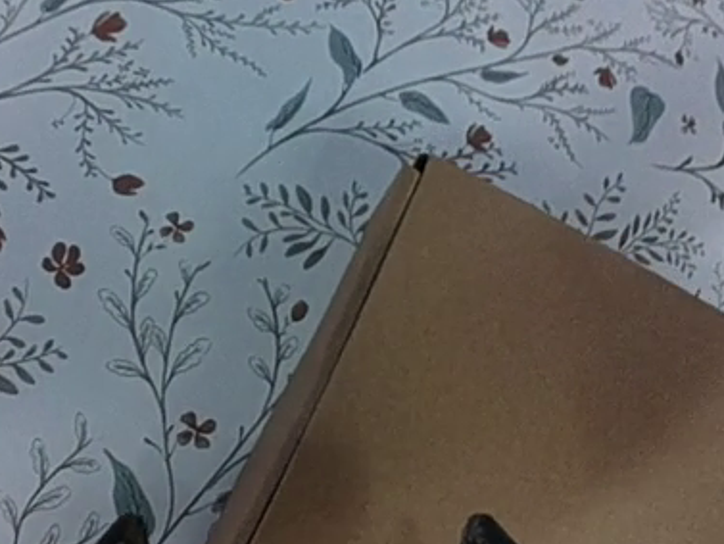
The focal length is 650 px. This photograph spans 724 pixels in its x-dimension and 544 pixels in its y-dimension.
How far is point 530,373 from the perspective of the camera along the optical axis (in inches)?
6.93

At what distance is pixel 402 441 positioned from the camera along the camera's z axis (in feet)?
0.535

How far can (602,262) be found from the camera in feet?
0.630

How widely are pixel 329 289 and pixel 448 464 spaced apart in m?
0.098

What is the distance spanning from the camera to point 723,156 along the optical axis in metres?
0.290

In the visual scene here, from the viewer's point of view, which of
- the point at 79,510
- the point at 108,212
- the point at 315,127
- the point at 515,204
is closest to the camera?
the point at 515,204

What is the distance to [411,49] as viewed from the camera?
27.2cm

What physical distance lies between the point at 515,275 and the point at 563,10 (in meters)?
0.176

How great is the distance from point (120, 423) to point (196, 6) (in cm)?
17.6

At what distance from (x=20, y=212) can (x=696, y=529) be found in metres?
0.263

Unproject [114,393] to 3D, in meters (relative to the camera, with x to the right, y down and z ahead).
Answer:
(-0.089, 0.045, 0.223)

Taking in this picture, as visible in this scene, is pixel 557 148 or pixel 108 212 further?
pixel 557 148

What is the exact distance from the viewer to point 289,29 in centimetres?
26.5

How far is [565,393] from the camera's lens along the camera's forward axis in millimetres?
177

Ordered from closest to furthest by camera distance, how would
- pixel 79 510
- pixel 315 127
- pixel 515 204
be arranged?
pixel 515 204 < pixel 79 510 < pixel 315 127

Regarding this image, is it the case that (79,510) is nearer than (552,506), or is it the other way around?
(552,506)

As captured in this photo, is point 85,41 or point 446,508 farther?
point 85,41

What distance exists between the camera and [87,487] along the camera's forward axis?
21.4 centimetres

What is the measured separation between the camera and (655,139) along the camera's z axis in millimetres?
284

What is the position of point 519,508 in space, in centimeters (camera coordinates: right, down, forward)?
(4.2, 6.3, 16.5)

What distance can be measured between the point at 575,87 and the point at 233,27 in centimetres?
15.6

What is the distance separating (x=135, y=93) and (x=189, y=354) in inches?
4.26

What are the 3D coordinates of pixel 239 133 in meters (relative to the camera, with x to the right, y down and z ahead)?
(-0.048, -0.055, 0.251)
